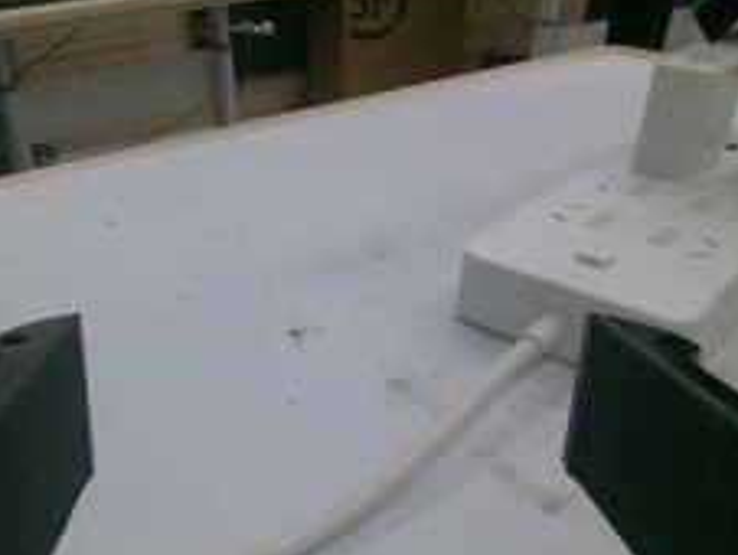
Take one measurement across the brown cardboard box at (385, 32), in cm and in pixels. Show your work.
Actual span: about 56.5 cm
Opposite edges: (311, 32), (462, 32)
Span in the image = 462 - 311 = 151 px
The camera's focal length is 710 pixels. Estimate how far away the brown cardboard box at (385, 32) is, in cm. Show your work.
Depth = focal length * actual span / span in the image = 710 * 56.5 / 151 = 265.7 cm
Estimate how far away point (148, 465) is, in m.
0.227
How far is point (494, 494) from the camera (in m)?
0.209
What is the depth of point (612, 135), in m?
0.459
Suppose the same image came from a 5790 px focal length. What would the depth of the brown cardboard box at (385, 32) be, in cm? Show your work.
Depth = focal length * actual span / span in the image = 5790 * 56.5 / 151 = 2166.5 cm
